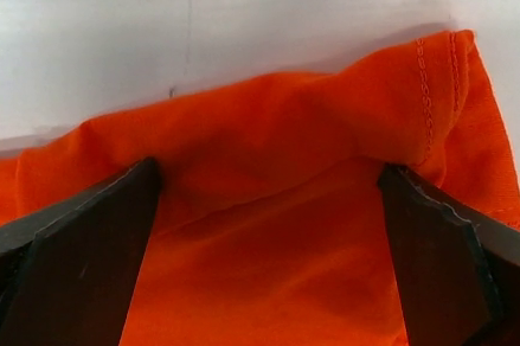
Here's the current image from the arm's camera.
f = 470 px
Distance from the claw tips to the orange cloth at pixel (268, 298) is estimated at 4.1 cm.
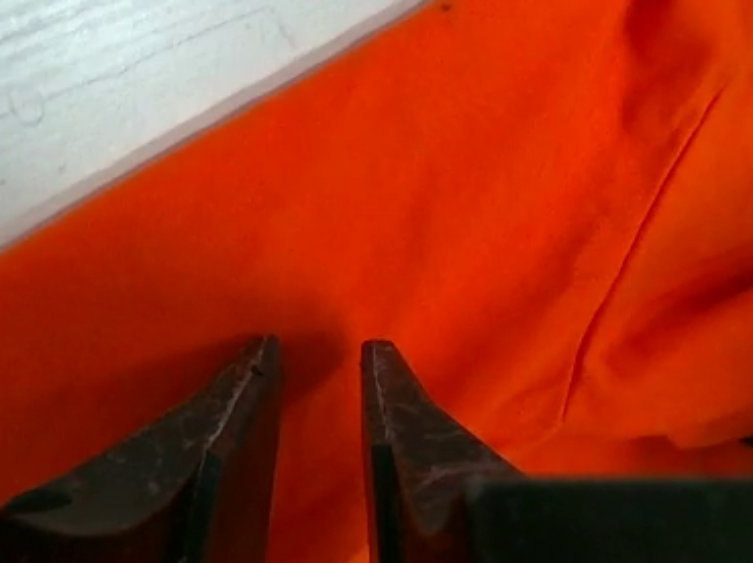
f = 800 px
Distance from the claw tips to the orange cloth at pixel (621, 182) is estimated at 8.6 cm.
